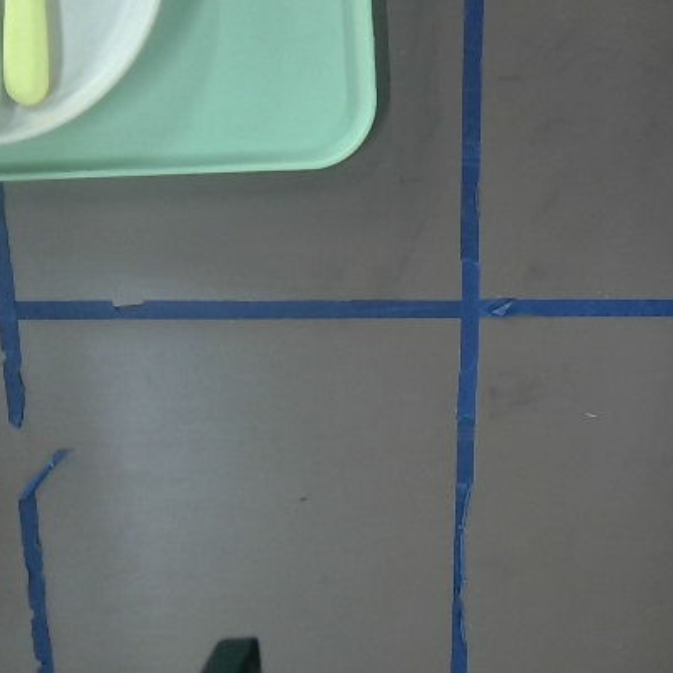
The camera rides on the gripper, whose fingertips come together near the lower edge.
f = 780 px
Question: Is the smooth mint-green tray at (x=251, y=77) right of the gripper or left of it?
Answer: Hmm, left.

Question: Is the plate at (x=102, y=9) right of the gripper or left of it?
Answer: Hmm, left.

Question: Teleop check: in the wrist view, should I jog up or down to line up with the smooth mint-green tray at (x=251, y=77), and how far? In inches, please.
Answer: Roughly 7.1 inches up.

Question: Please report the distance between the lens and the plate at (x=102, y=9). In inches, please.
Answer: Depth: 14.7 inches.

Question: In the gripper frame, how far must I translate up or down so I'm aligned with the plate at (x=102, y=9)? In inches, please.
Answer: About 8.3 inches up.

